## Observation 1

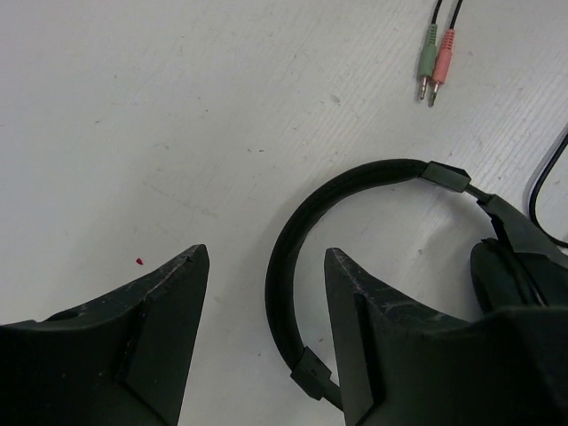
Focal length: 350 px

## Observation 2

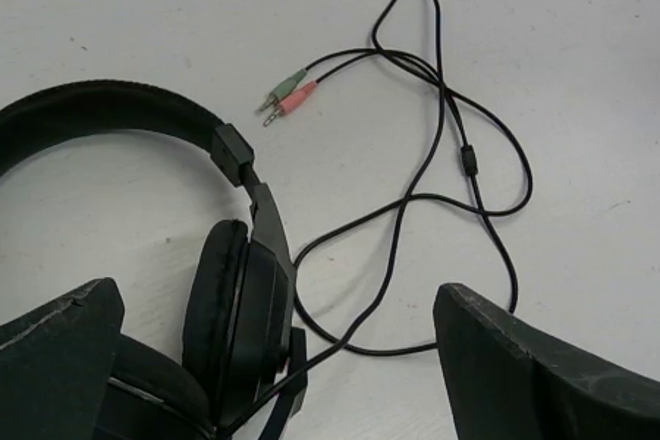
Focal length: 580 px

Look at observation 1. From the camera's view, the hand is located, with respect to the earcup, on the left.
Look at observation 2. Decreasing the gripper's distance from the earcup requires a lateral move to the left.
